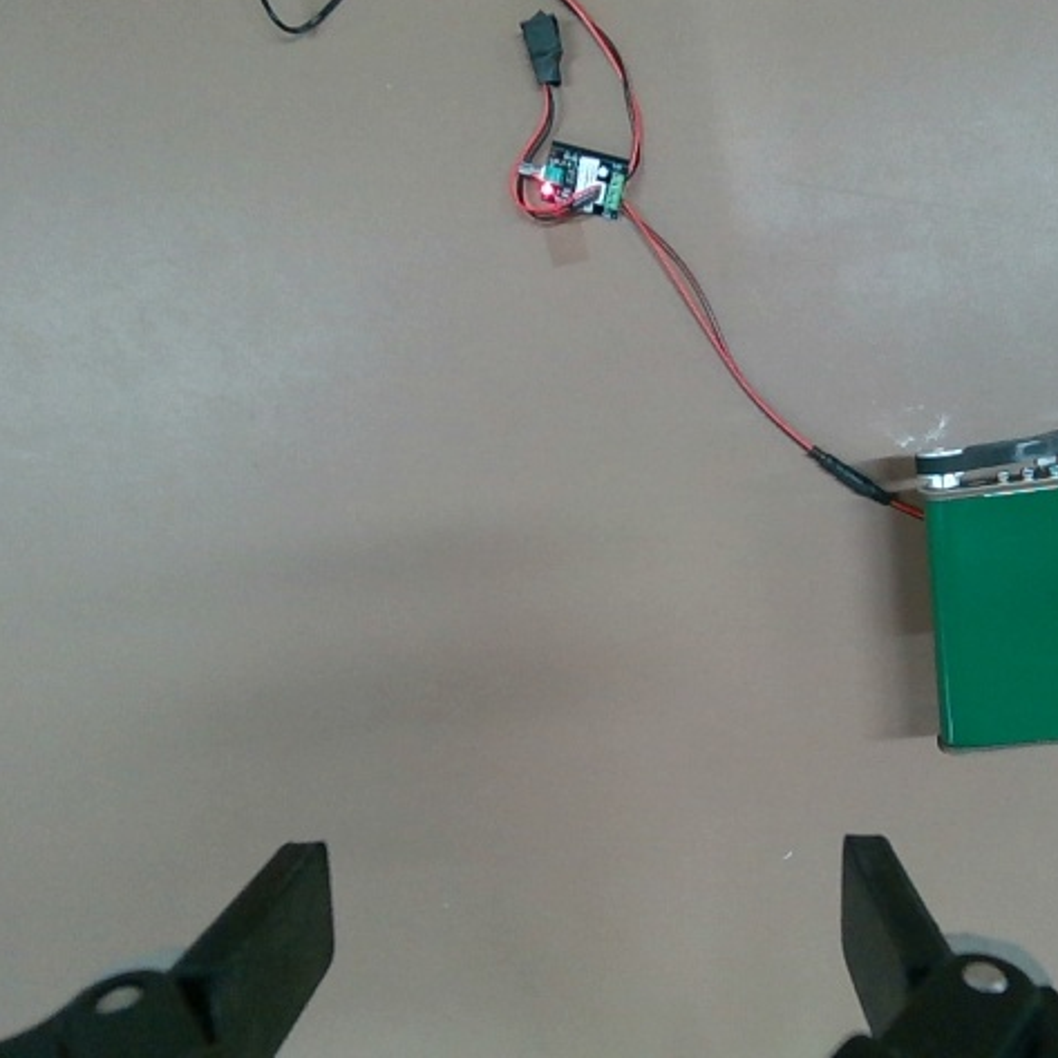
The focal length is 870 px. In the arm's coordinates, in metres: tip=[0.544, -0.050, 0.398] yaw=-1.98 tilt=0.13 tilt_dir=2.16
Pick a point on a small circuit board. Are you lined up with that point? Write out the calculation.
Small circuit board: at (587, 175)
Going straight down, the gripper lands at: (675, 501)
Offset right in the image ~ -0.049 m
Offset up in the image ~ 0.200 m
Image right, in the arm's axes = (cos(yaw), sin(yaw)) = (cos(-1.98), sin(-1.98)) = (-0.398, -0.917)
Image up, in the arm's axes = (-sin(yaw), cos(yaw)) = (0.917, -0.398)
Move = offset right * image right + offset up * image up = -0.049 * (-0.398, -0.917) + 0.200 * (0.917, -0.398) = (0.203, -0.035) m
Goal = tip + move = (0.544, -0.050) + (0.203, -0.035) = (0.747, -0.085) m
Length of the move = sqrt(0.203**2 + (-0.035)**2) = 0.206 m
Lined up (within 0.02 m)? 0.206 >= 0.02, so no
